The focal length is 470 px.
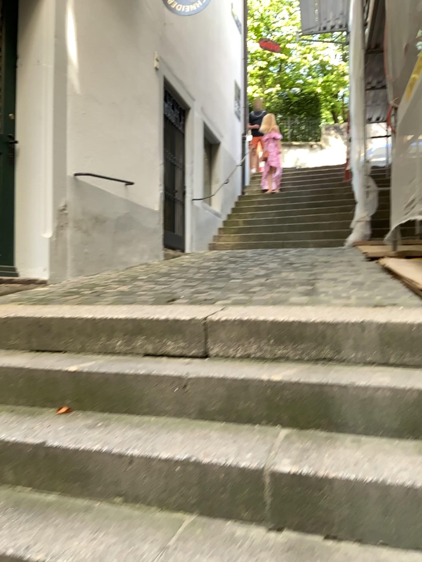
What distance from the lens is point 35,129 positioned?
12.0 feet

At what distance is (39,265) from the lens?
362 centimetres

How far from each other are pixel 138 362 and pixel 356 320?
0.83 meters

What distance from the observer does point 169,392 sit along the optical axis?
166cm

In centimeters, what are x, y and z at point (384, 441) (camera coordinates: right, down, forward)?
(52, 49, 141)

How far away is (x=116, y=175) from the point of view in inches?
185

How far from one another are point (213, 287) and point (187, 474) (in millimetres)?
1598

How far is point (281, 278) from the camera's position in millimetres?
3066

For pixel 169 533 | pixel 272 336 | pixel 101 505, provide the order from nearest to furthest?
1. pixel 169 533
2. pixel 101 505
3. pixel 272 336

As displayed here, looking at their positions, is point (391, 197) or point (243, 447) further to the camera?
point (391, 197)

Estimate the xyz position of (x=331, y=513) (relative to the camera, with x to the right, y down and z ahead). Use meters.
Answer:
(0.31, 0.60, 1.21)

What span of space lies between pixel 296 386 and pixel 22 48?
3.50m

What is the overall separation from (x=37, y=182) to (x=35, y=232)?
39cm

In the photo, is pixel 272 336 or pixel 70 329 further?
pixel 70 329

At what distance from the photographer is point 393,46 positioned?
383 cm

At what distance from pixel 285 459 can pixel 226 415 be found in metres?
0.34

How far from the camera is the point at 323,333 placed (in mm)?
1755

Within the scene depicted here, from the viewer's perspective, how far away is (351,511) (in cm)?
119

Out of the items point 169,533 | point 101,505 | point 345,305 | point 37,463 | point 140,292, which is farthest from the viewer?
point 140,292

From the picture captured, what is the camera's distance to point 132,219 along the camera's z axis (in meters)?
4.98

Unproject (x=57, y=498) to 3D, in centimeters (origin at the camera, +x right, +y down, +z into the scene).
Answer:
(-47, 67, 143)

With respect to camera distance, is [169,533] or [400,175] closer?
[169,533]

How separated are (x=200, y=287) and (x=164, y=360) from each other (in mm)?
1096
